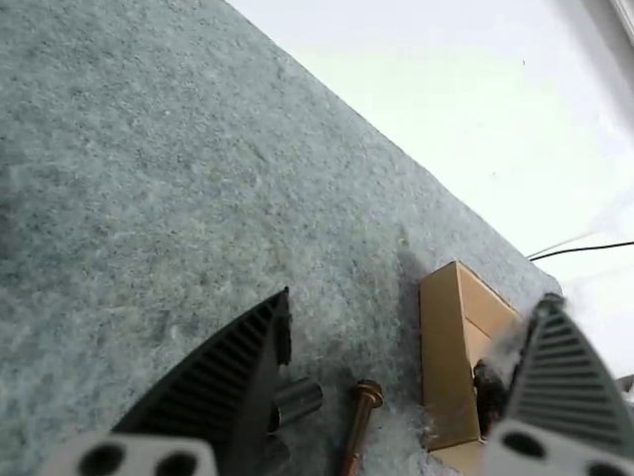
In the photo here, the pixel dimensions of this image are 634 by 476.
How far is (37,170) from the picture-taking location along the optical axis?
19.6cm

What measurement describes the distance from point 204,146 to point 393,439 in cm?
21.4

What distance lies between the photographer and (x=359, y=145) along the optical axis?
44.8cm

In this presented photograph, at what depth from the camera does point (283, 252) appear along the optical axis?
0.287 meters

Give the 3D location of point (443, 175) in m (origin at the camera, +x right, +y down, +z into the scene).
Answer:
(0.158, -0.078, 0.569)

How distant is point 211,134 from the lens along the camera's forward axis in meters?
0.293

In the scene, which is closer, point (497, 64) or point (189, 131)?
point (189, 131)

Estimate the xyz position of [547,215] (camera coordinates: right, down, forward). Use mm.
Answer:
(323, -31, 638)

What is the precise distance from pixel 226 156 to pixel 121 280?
0.121 meters

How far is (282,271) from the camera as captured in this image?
0.911 feet

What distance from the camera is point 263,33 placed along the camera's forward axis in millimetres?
417

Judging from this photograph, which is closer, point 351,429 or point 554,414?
point 554,414

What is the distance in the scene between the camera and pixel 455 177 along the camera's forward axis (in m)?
0.573

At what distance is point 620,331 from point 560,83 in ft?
2.133

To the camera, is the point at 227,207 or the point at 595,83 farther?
the point at 595,83

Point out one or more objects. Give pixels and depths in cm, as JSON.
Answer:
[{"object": "backdrop", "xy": [447, 78], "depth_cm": 46.6}]

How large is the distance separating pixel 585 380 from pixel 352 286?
9.18 inches

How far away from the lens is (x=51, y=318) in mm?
171
